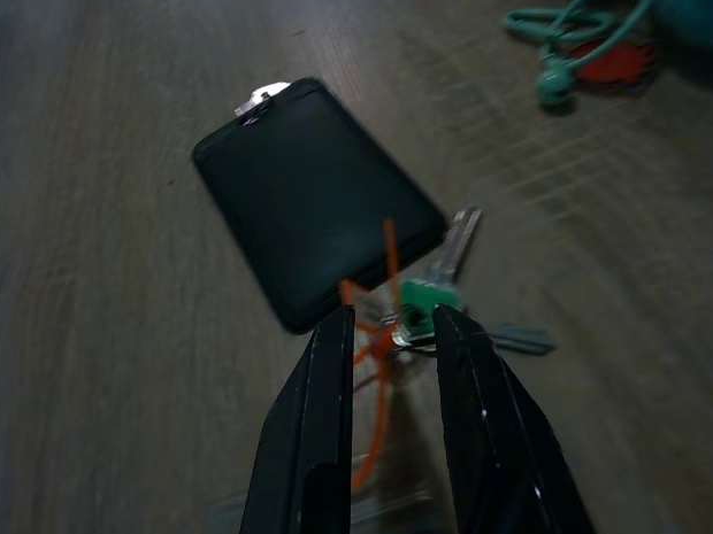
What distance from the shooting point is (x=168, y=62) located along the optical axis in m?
0.259

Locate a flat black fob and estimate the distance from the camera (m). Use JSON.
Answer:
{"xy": [315, 203], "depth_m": 0.173}

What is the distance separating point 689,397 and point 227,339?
13.6 cm

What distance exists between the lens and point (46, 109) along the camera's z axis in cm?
27.2

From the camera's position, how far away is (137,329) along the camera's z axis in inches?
6.88

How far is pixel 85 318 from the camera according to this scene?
0.185 m

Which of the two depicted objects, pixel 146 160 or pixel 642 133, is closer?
pixel 642 133

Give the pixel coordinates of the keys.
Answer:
[428,299]

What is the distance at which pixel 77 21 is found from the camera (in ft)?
1.046

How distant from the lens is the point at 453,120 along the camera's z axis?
0.179m

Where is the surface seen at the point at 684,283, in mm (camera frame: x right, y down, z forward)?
(90, 4, 126)

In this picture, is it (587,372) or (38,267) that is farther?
(38,267)

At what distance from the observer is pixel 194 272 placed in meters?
0.180

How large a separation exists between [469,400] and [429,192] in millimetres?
98

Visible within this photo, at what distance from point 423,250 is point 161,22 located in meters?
0.240

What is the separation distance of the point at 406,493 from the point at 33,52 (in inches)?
14.25

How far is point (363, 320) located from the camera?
0.485ft

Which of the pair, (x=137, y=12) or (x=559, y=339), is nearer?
(x=559, y=339)

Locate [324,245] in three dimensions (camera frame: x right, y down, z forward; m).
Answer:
(-0.011, -0.007, 0.163)
